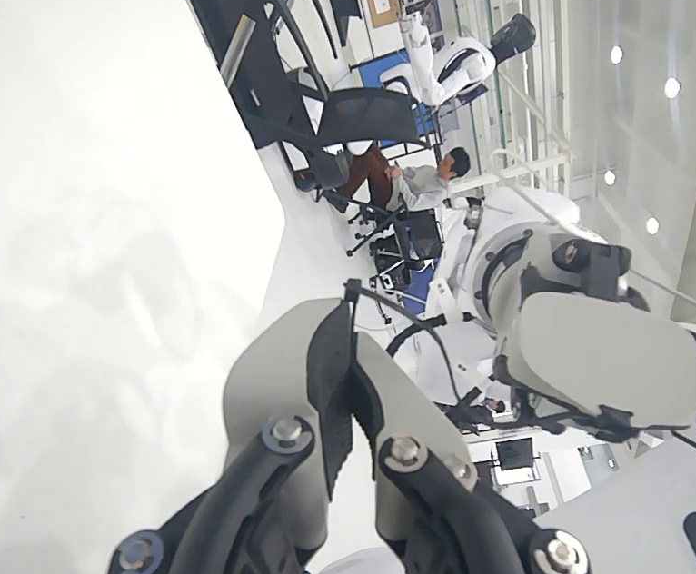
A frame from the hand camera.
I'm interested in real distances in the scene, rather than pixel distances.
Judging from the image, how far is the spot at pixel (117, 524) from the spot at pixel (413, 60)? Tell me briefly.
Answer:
I'd say 2.47m.
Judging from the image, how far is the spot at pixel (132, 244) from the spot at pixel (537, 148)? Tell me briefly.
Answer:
I'd say 6.77m.
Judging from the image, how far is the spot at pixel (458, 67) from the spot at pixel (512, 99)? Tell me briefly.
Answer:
I'd say 4.27m.
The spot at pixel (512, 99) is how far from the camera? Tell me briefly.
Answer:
About 6.06m from the camera.
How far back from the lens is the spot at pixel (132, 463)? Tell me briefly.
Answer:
It's 0.29m away.
